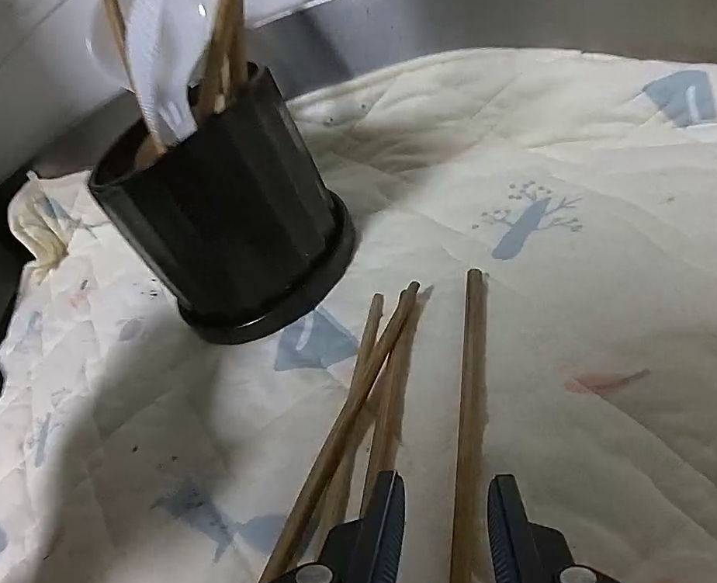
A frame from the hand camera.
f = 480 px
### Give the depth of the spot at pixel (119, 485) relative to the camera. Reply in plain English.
The spot at pixel (119, 485) sits 21.6 centimeters from the camera.

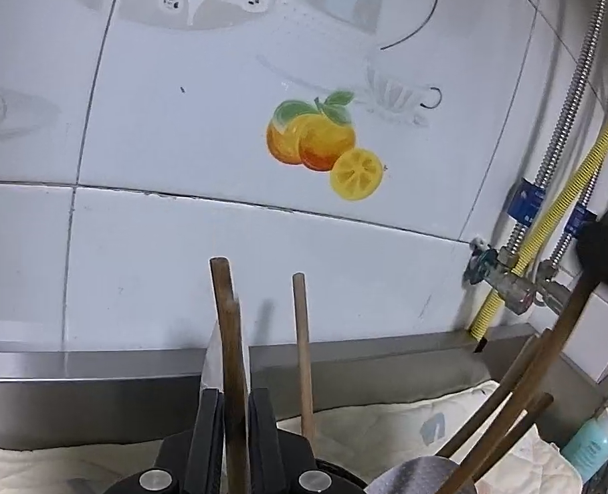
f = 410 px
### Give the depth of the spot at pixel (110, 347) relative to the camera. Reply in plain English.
The spot at pixel (110, 347) sits 23.9 centimeters from the camera.

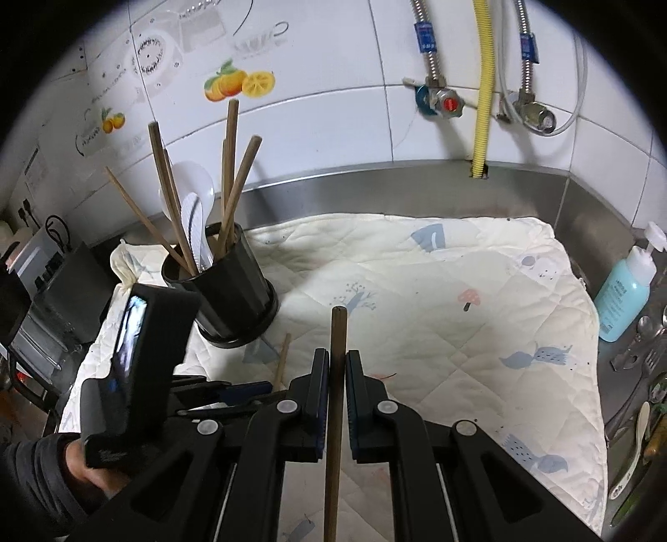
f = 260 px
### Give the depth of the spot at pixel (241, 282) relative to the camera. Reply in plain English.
The spot at pixel (241, 282) sits 25.0 centimeters from the camera.

